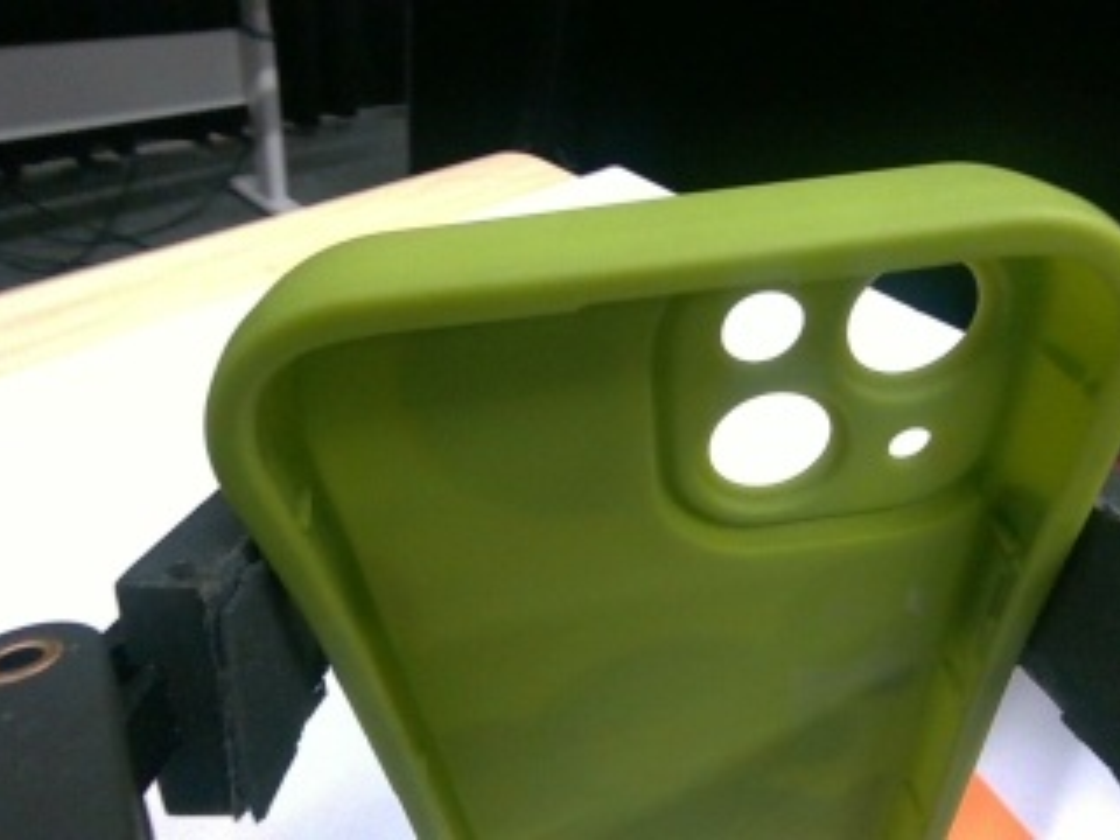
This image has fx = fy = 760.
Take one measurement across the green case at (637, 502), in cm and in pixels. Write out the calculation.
Real span ≈ 7.4 cm
Endpoints: (232, 502), (1093, 502)
Apparent span = 1093 − 232 = 861 px
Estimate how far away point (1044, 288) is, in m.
0.07
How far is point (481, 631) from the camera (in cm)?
8.1
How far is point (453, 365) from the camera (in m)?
0.06
